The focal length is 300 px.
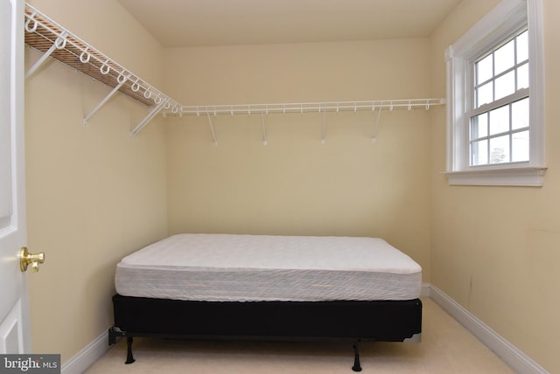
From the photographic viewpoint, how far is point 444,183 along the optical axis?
2.58m

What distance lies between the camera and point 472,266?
2178mm

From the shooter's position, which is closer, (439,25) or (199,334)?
(199,334)

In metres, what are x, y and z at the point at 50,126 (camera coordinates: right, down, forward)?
(-1.22, -0.32, 1.57)

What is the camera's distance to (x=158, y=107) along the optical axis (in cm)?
228

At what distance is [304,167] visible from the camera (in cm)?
287

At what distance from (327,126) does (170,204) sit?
174cm

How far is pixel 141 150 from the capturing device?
2486mm

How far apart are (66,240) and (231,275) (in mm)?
952

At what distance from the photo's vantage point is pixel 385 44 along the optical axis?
280 cm

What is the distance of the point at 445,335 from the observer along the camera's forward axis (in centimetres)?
212

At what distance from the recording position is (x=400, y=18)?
8.06 ft

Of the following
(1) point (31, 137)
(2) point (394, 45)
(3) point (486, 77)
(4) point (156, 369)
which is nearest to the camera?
(1) point (31, 137)

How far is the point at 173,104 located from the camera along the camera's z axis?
2502mm

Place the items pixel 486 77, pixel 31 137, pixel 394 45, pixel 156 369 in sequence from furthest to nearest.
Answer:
pixel 394 45
pixel 486 77
pixel 156 369
pixel 31 137

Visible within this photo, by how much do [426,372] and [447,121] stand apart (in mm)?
1890

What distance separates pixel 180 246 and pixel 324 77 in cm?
201

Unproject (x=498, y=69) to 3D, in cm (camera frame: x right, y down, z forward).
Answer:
(152, -82, 206)

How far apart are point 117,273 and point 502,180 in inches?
96.9

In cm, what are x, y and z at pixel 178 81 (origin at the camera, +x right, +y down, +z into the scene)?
(-101, -106, 297)

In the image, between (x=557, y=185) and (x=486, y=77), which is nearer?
(x=557, y=185)

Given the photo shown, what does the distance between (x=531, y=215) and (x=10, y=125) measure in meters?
2.32

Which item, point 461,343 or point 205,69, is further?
point 205,69
